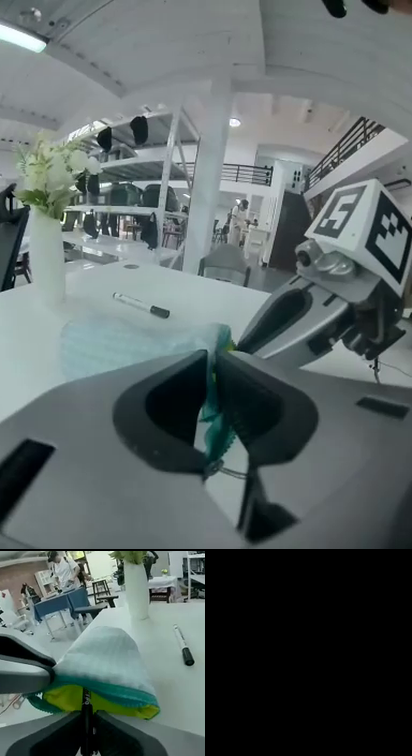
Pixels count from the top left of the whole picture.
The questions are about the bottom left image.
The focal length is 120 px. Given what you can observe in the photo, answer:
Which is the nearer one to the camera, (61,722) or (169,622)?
(61,722)

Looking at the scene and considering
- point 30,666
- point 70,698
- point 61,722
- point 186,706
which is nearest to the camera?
point 61,722

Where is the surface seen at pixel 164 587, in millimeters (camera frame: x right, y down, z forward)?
(1004, -1037, 1704)

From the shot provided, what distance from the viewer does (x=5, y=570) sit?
119.62 inches

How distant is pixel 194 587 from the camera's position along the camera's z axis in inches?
86.72

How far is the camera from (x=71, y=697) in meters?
0.127

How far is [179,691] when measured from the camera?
0.579 feet

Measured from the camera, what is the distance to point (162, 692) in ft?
0.599

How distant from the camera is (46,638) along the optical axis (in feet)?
8.316

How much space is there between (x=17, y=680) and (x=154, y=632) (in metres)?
0.328

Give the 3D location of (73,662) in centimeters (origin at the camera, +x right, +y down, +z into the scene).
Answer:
(-2.9, 0.9, 11.9)

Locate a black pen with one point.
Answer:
(85,723)

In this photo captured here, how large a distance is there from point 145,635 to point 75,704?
0.265 m

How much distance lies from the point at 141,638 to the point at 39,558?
6044 mm

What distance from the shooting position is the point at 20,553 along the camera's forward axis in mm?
3163

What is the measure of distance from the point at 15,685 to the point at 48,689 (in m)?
0.036

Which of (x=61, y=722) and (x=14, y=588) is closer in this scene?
(x=61, y=722)

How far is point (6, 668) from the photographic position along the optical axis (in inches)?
3.33
